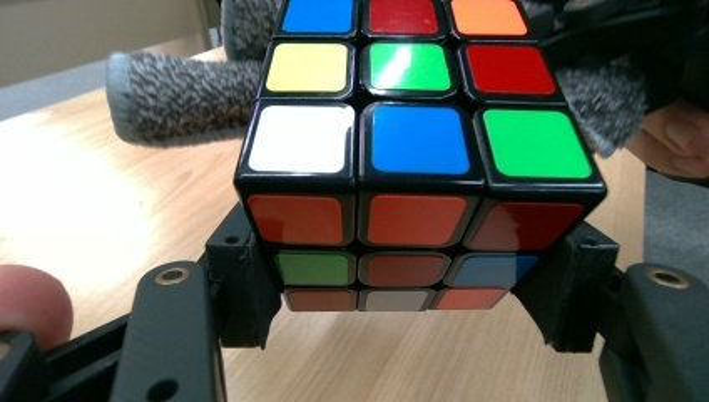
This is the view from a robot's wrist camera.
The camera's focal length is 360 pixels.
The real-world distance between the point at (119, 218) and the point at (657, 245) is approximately 155.5 centimetres.
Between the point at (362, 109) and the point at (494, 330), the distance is 18.8 centimetres.
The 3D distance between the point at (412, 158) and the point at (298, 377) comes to 16.6 centimetres.
